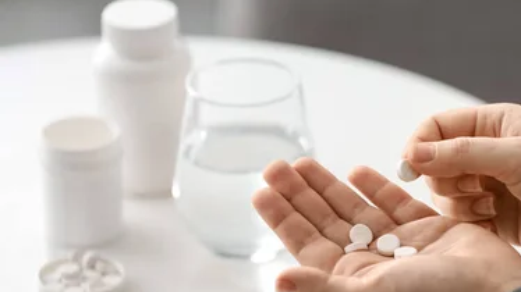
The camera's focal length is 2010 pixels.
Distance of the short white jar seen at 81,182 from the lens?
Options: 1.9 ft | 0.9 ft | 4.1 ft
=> 4.1 ft
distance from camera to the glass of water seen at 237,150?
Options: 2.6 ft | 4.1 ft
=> 4.1 ft
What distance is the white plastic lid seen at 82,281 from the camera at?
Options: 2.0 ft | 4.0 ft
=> 4.0 ft
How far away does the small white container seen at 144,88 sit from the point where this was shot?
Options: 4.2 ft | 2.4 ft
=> 4.2 ft
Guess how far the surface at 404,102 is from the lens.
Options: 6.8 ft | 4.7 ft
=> 4.7 ft
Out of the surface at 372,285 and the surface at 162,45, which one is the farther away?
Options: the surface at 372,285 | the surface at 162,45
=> the surface at 162,45
